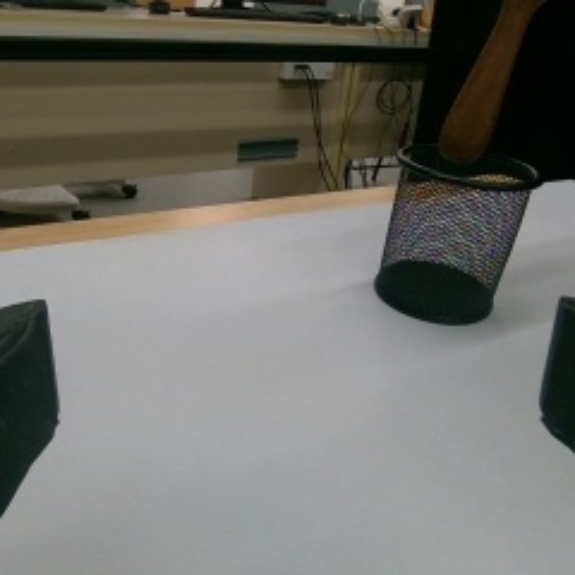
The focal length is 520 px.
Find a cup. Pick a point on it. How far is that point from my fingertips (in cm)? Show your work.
Where the fingertips would meet: pixel (287, 321), depth ≈ 11.4 cm
Cup: pixel (458, 200), depth ≈ 30.6 cm
Ahead = object depth - fingertip depth = 30.6 - 11.4 = 19.2 cm
Right of the fingertips ≈ 11.8 cm
Down from the fingertips ≈ -5.9 cm
Straight-line distance = √(ahead² + right² + down²) = √(19.2² + 11.8² + (-5.9)²) = 23.3 cm
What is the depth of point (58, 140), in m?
1.355
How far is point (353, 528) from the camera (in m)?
0.206
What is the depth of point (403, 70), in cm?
165.7
